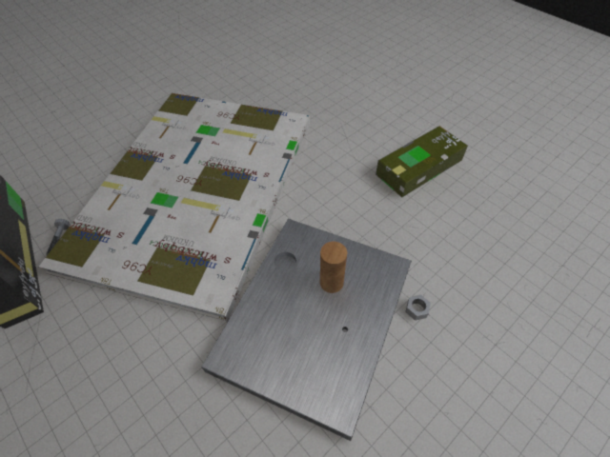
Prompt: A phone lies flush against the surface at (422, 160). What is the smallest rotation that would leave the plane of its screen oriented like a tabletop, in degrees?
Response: 0°

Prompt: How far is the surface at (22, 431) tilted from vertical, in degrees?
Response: 90°

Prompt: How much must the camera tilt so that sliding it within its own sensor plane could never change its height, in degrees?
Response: 36°

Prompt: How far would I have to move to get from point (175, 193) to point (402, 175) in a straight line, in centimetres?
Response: 20.8 cm

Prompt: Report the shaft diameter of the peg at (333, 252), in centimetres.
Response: 1.9 cm

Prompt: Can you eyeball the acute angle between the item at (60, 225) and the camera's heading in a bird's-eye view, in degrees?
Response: 1°

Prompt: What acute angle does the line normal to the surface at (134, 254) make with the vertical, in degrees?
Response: 0°

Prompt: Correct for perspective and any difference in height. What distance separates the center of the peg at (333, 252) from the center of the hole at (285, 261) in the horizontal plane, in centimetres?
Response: 4.2 cm

